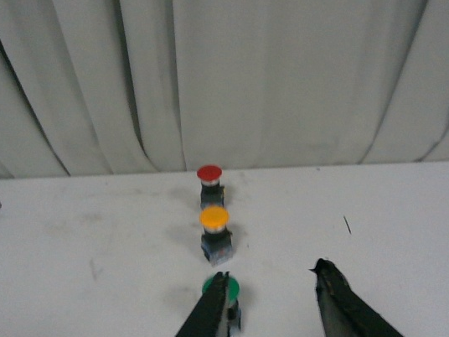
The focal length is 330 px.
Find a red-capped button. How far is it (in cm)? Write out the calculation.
Position in the image: (209, 173)
Opposite edges: (197, 173), (221, 173)
Size in the image = 221 - 197 = 24 px
Physical size: about 3.6 cm
Distance from the camera = focal length * physical size / size in the image = 330 * 3.6 / 24 = 49.5 cm
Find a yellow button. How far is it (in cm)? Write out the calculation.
Position in the image: (215, 216)
Opposite edges: (199, 217), (228, 217)
Size in the image = 228 - 199 = 29 px
Physical size: about 3.6 cm
Distance from the camera = focal length * physical size / size in the image = 330 * 3.6 / 29 = 41.0 cm
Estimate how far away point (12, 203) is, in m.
0.585
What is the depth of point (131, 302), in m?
0.416
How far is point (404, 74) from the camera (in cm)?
49.0
